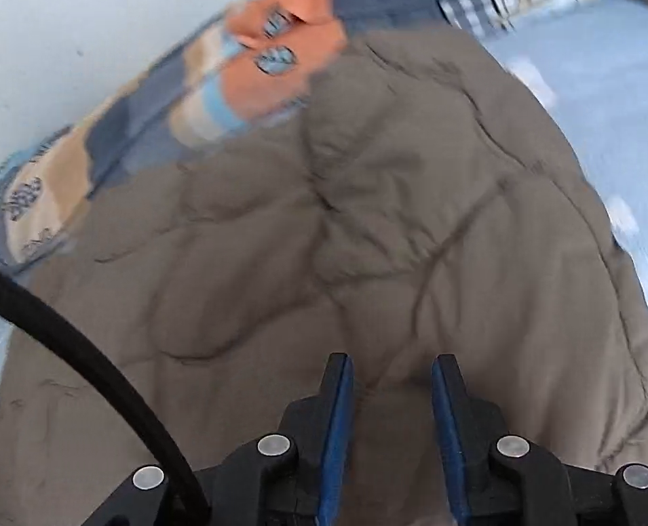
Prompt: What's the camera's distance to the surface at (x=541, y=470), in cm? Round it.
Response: approximately 6 cm

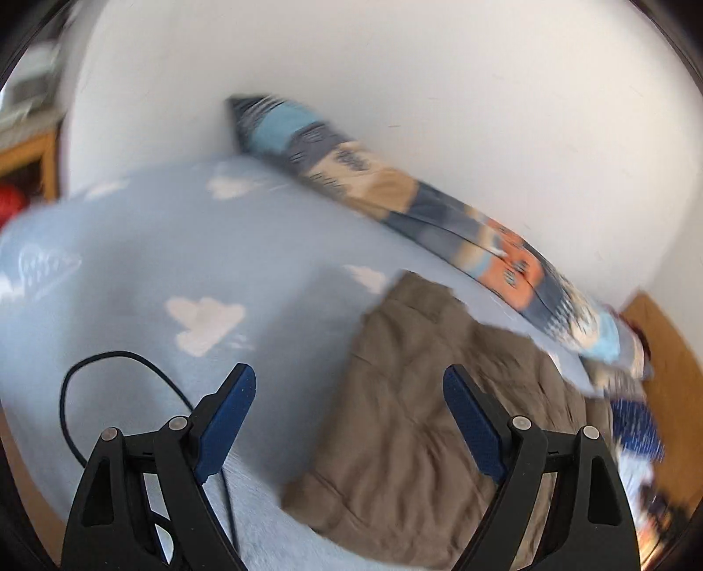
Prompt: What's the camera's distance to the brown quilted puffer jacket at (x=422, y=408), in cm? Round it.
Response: approximately 21 cm

